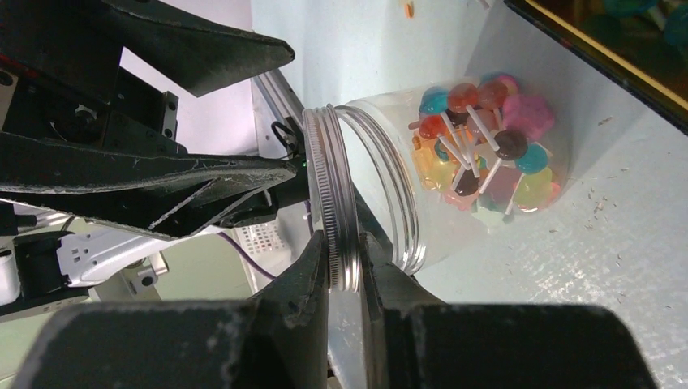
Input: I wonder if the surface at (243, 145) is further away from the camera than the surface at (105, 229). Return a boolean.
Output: true
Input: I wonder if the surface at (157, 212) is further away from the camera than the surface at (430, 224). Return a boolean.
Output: true
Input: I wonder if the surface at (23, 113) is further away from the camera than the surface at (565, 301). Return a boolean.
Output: false
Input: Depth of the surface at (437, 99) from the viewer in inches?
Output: 6.3in
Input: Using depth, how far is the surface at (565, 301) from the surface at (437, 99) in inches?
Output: 5.1in
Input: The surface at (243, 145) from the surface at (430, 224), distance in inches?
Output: 29.4in
